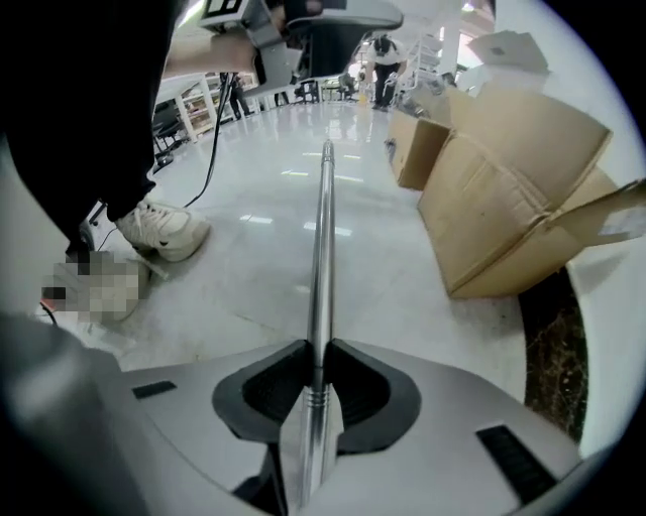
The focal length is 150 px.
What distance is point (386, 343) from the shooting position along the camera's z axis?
0.523 feet

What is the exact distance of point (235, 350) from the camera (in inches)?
5.97

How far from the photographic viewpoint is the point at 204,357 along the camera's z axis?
0.15m
